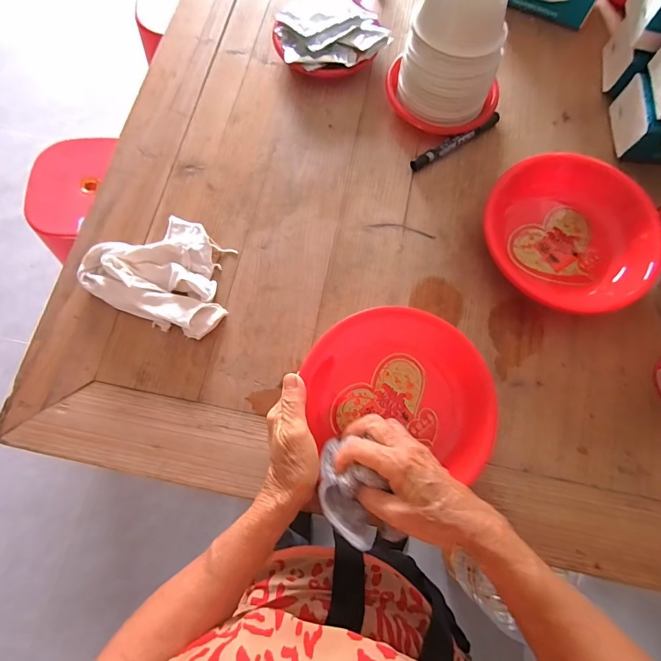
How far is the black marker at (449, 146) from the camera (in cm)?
48.8
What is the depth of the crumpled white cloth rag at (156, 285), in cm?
43.0
